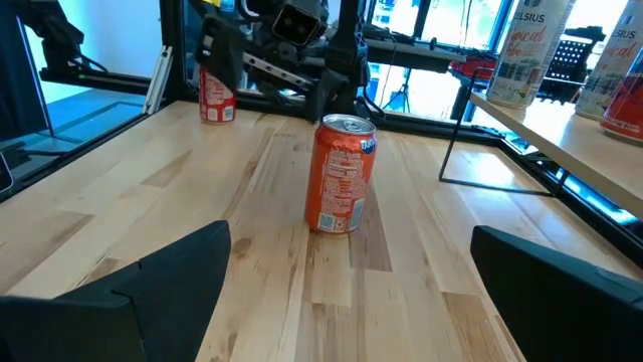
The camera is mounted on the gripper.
how much further forward from fingertips to the red cola can located at x=621, y=124
Tell me briefly.
About 23.5 centimetres along the axis.
Determine the left-right offset of the red cola can located at x=621, y=124 from the fingertips. Tell me briefly.
About 29.0 centimetres right, I think.
